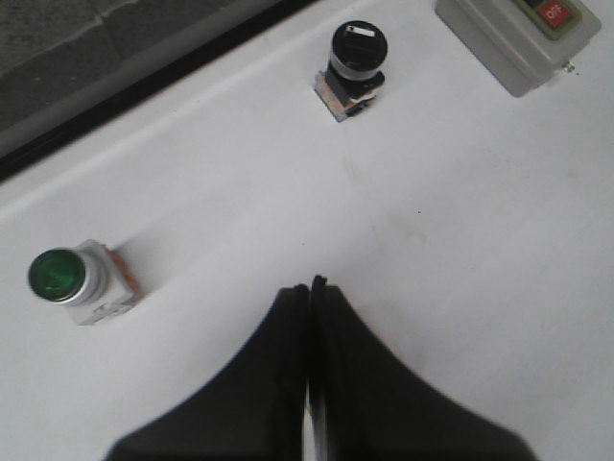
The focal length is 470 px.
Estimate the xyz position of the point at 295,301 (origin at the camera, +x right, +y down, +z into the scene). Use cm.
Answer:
(-0.3, 2.2, 11.3)

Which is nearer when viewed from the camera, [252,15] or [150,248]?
[150,248]

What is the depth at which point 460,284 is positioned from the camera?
1.036 ft

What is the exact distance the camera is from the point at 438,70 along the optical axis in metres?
0.361

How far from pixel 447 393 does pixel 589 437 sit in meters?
0.095

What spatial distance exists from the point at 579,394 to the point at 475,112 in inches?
7.99

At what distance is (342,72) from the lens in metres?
0.291

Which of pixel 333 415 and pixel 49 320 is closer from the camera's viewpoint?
pixel 333 415

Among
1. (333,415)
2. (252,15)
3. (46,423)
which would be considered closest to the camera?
(333,415)

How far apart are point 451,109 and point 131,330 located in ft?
0.879

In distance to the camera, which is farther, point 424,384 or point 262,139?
point 262,139

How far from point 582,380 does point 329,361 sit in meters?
0.294

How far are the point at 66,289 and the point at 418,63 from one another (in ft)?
0.930

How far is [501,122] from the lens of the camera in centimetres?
35.4

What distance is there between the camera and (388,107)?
0.347 m

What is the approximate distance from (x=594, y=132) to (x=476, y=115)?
9.3 cm

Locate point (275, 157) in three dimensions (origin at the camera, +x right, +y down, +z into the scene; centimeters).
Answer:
(-2.2, -3.6, 32.7)

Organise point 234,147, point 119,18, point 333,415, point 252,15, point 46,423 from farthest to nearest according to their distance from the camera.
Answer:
point 252,15 → point 234,147 → point 46,423 → point 119,18 → point 333,415

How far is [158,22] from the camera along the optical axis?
25.7 cm

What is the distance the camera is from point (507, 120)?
0.355 meters

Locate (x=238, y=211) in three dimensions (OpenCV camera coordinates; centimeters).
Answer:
(-4.6, 0.2, 31.4)

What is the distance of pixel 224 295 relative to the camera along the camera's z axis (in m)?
0.298

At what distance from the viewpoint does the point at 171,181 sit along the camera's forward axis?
1.031ft
